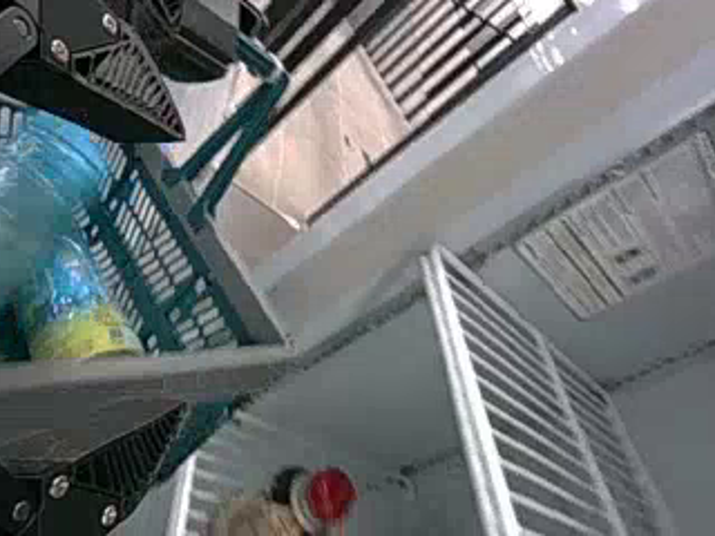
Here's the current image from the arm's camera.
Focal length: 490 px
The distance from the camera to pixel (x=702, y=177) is 33.9 centimetres.
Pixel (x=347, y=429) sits 55.8 centimetres from the camera.
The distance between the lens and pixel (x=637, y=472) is 46.2 centimetres.
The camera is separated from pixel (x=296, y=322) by 42.0 centimetres.
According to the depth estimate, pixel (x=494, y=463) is 23.3 centimetres from the camera.
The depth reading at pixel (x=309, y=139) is 171.8 centimetres.
